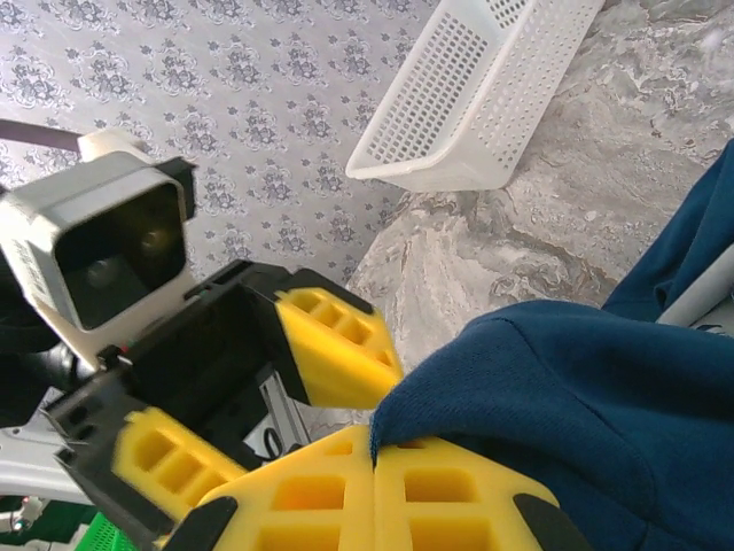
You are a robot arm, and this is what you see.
Input: Distance between the point at 373,121 and the point at 115,168 please
Answer in millimeters. Leave out the unit.
Output: 548
Input: Given the point at 460,226 and the point at 418,20, return the one closer to the camera.
Output: point at 460,226
Input: Who's closer to the camera, the point at 539,165 or the point at 373,121?
Output: point at 539,165
Input: camera to the point at 291,212 distance pls
Answer in millimeters. Leave out the unit.
Output: 711
